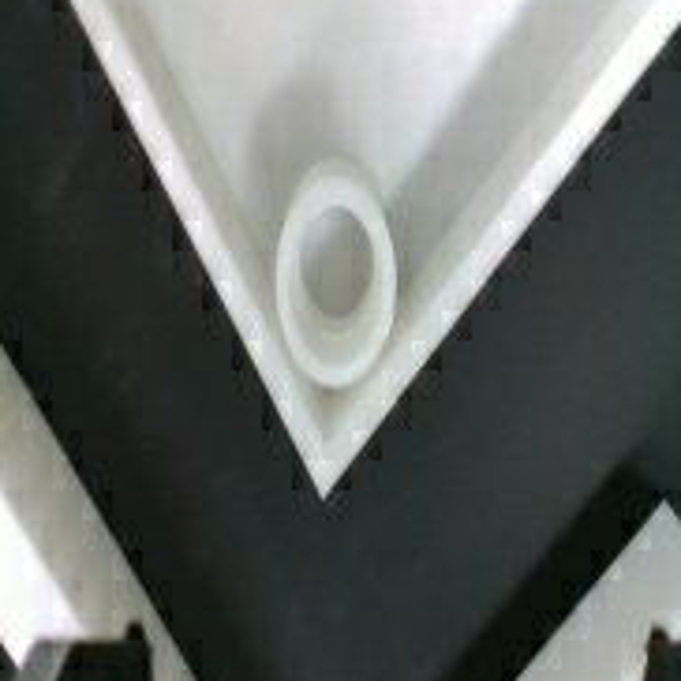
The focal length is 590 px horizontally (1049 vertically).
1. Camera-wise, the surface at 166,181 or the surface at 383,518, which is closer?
surface at 166,181
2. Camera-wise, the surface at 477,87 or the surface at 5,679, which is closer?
surface at 477,87
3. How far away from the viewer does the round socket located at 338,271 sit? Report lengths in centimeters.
18
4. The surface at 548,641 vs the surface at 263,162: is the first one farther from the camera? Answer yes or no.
yes
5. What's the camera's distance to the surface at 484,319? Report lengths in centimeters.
19
